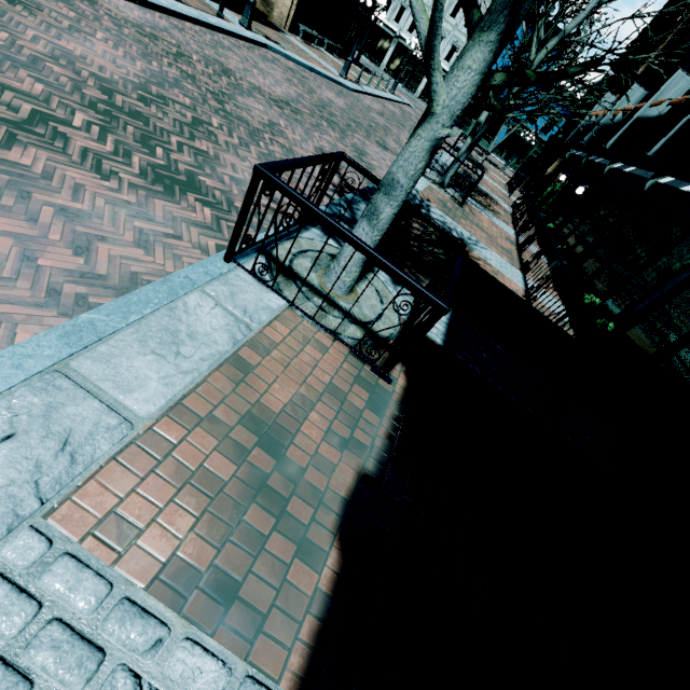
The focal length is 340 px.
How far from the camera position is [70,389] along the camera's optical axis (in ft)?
6.71

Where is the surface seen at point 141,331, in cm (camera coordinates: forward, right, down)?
(253, -149, -10)

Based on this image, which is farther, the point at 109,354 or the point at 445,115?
the point at 445,115

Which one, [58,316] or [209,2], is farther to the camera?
[209,2]

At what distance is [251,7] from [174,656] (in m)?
17.7

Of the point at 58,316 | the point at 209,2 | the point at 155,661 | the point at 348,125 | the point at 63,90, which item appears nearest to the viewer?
the point at 155,661

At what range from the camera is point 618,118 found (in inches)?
678

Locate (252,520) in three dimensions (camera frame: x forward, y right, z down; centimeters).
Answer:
(210, -56, 107)

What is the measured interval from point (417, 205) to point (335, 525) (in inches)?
322

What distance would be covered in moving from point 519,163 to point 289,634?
157ft

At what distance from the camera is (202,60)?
8.07 meters

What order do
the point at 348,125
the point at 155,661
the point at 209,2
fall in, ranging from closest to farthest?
the point at 155,661
the point at 348,125
the point at 209,2

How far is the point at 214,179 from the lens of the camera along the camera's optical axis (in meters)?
4.78

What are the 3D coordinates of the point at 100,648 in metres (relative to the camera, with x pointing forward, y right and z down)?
(1.46, -1.03, 1.29)

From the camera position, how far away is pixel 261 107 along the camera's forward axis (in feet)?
26.3

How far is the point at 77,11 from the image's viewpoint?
625 centimetres

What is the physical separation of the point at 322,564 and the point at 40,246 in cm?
319

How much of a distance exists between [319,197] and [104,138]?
265 cm

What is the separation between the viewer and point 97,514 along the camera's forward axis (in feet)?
5.77

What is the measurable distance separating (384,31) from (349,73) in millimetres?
25100

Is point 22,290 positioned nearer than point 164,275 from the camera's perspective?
Yes

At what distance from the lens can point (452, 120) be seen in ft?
9.93

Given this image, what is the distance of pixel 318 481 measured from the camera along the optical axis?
2479 millimetres
